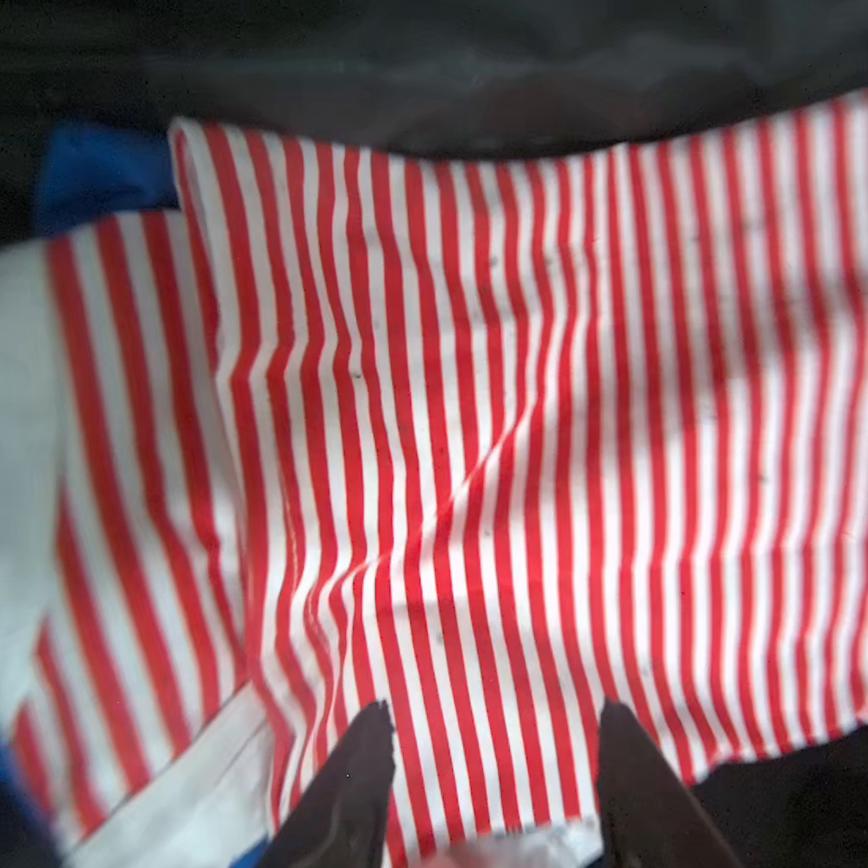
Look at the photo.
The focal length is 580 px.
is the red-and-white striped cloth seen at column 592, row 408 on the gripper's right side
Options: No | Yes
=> Yes
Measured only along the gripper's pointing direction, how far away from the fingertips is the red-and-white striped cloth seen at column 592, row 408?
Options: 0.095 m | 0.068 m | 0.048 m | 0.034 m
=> 0.095 m
